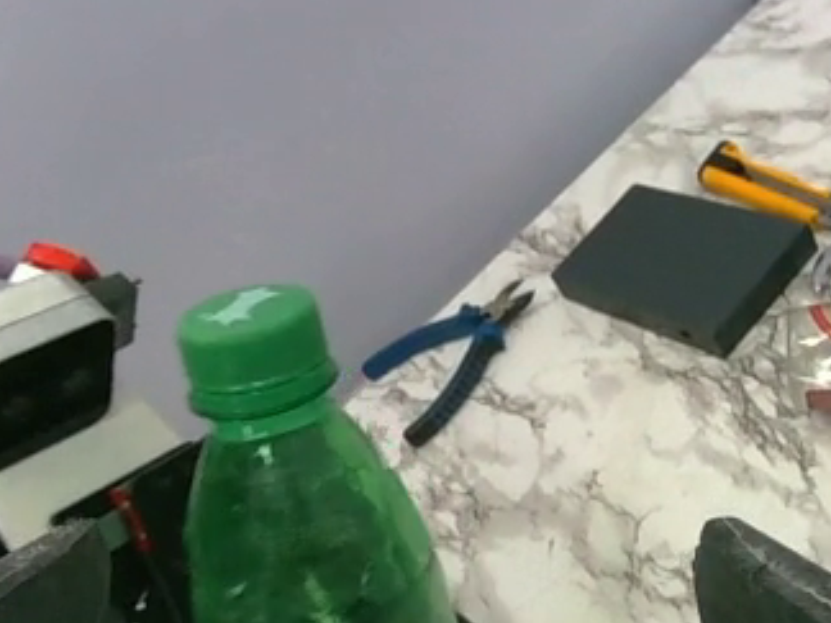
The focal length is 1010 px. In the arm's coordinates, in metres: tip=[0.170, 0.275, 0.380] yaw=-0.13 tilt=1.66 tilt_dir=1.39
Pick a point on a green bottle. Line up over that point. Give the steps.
Green bottle: at (327, 614)
Going straight down, the gripper lands: below the picture
Error right in the picture ~ -0.043 m
Error up in the picture ~ 0.028 m
Picture right, in the arm's axes = (cos(yaw), sin(yaw)) = (cos(-0.13), sin(-0.13)) = (0.992, -0.130)
Picture up, in the arm's axes = (-sin(yaw), cos(yaw)) = (0.130, 0.992)
Move = error right * picture right + error up * picture up = -0.043 * (0.992, -0.130) + 0.028 * (0.130, 0.992) = (-0.039, 0.033) m
New position = tip + move = (0.170, 0.275) + (-0.039, 0.033) = (0.131, 0.308) m
Distance to move = sqrt((-0.039)**2 + 0.033**2) = 0.051 m
Lined up before the move (within 0.02 m)? 0.051 >= 0.02, so no
